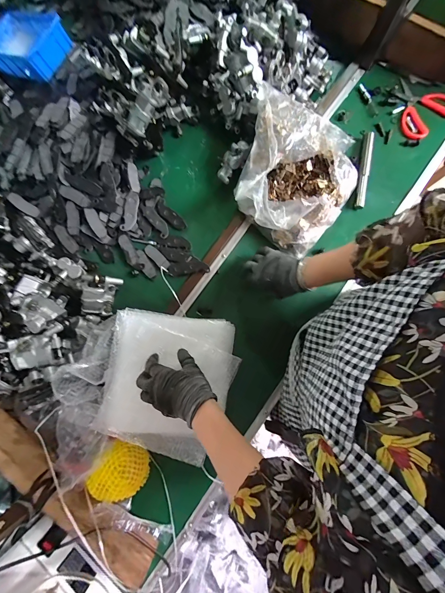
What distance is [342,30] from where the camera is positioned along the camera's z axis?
27.19 inches

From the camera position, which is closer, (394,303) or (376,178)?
(394,303)

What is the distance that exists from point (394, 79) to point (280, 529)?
93.3 cm

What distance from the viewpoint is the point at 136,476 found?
0.498m

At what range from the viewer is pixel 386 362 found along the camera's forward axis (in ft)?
0.741

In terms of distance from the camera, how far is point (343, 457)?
214 mm

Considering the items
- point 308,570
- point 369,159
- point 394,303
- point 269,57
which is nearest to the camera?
point 308,570

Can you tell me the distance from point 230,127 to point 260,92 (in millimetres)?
89

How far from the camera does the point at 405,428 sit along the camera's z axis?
191 millimetres

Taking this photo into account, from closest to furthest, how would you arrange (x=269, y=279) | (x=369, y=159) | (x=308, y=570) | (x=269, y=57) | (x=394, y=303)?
(x=308, y=570), (x=394, y=303), (x=269, y=279), (x=269, y=57), (x=369, y=159)

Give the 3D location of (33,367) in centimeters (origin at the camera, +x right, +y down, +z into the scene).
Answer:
(-35.9, 13.4, 52.2)

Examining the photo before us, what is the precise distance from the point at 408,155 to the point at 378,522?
0.733m

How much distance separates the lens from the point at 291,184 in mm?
564

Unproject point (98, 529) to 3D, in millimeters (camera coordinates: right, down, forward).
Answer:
(-209, 394, 467)

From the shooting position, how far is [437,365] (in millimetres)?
197

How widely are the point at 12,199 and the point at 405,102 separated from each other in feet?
3.076

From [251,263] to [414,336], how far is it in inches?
14.20

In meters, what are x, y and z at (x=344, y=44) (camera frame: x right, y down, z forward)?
(0.289, -0.597, 0.636)

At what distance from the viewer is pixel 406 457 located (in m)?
0.181

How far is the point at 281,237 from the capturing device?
0.580 m

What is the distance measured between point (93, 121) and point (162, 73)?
0.190 meters

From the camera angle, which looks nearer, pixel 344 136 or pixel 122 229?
pixel 344 136
